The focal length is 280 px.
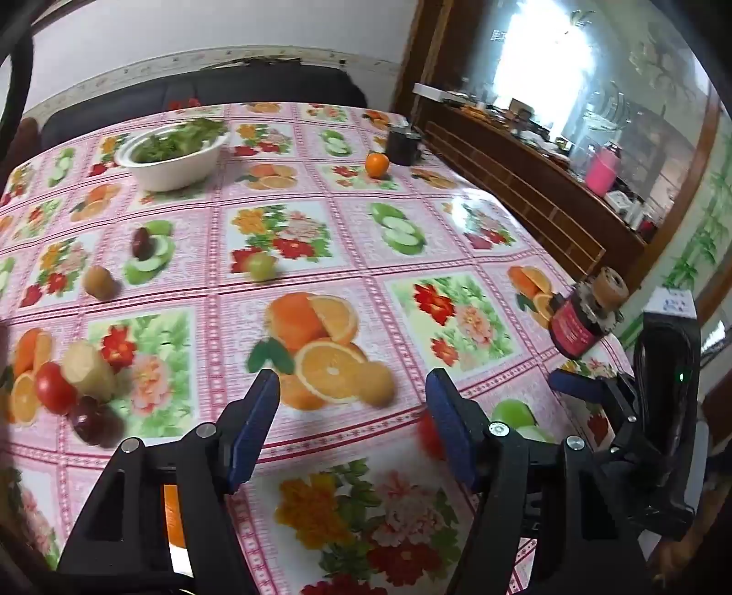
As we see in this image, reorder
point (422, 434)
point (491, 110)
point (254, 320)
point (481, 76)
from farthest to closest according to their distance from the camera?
point (481, 76) → point (491, 110) → point (254, 320) → point (422, 434)

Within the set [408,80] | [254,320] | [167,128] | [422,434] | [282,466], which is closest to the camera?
[282,466]

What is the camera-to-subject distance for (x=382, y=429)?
0.498 ft

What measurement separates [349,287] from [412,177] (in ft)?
0.842

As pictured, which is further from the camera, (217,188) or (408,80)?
(408,80)

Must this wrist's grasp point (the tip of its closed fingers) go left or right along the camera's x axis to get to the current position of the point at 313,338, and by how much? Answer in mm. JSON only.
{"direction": "left", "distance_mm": 26}

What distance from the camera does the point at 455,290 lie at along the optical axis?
243mm

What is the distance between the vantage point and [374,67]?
4.146ft

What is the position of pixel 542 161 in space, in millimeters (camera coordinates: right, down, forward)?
(598, -437, 658)

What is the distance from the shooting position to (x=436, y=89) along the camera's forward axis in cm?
94.2

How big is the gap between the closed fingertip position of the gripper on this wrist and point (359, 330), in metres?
0.069

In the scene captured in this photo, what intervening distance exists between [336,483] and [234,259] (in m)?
0.183

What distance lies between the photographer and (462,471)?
6.8cm

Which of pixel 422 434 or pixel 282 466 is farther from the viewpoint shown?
pixel 422 434

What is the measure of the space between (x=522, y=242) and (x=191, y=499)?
405mm

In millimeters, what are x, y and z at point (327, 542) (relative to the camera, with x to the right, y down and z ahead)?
(-12, 120, 102)

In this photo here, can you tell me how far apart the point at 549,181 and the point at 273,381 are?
0.937 metres

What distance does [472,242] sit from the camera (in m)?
0.300

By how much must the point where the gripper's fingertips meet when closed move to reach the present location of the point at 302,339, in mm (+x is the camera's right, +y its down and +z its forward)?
(-32, -9, 53)

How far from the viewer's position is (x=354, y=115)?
0.492m

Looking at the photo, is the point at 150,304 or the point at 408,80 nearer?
the point at 150,304

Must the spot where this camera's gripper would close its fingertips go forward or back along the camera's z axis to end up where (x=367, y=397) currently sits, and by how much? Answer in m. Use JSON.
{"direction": "forward", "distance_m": 0.034}

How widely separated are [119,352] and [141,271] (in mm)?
79

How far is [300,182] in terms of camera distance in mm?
321

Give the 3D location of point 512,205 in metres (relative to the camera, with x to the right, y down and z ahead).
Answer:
(0.547, -0.324, 0.810)

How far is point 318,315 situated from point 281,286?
38 millimetres

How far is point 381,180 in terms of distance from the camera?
1.181 feet
